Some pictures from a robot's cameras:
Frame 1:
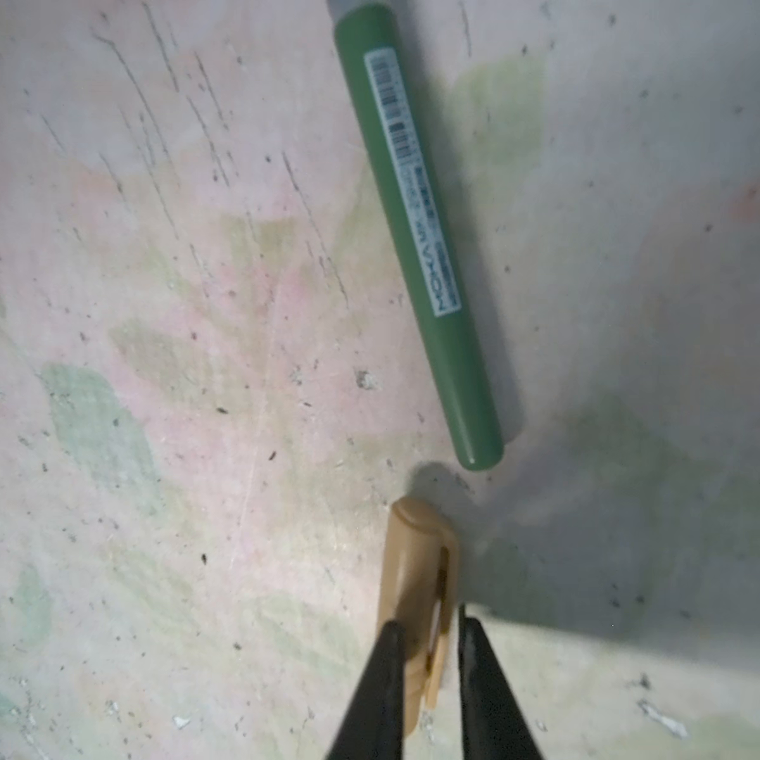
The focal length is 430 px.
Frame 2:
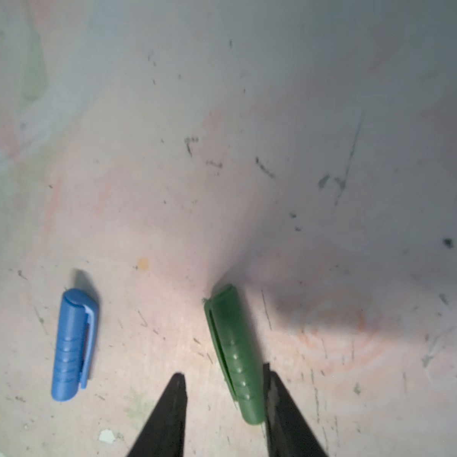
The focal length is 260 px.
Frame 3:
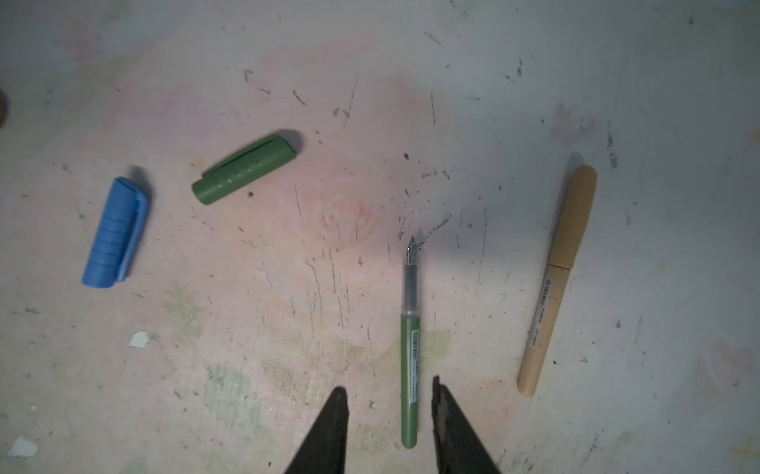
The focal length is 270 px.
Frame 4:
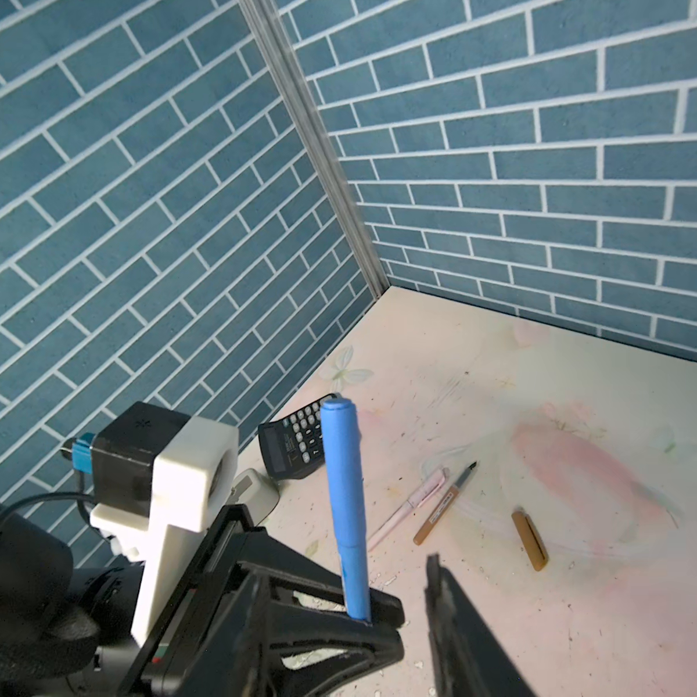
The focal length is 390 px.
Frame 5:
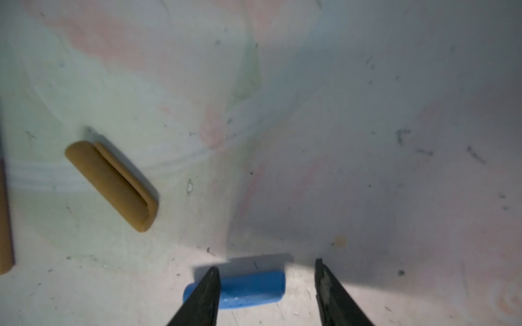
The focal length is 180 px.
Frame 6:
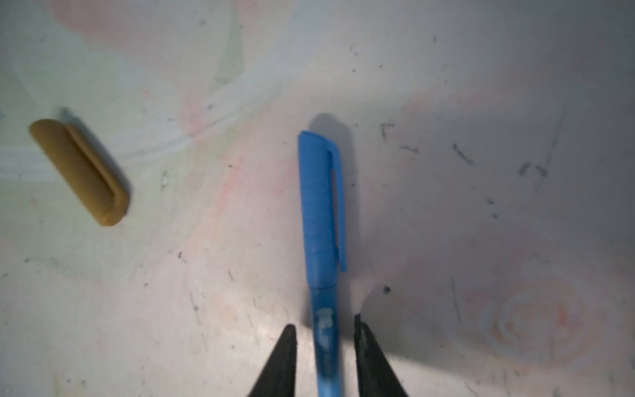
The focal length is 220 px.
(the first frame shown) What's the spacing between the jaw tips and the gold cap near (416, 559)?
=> 0.6 inches
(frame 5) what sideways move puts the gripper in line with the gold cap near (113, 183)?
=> Left: 3.2 inches
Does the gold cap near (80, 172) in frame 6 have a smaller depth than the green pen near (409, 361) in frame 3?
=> Yes
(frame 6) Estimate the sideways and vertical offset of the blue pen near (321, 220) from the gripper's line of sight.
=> Right: 0.0 inches and up: 1.6 inches
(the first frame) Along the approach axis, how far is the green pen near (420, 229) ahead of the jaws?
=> 0.8 inches
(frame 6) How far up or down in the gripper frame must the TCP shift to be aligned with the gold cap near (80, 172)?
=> Up: 2.1 inches
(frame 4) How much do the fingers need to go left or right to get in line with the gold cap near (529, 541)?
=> Right: 8.0 inches
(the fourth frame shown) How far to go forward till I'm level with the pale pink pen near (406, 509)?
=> 12.3 inches
